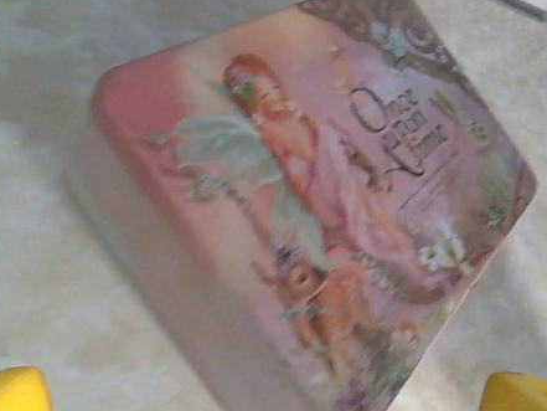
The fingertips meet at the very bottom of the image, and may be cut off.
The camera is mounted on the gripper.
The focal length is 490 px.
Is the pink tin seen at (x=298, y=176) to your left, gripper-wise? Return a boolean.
False
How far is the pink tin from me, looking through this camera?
220 mm.
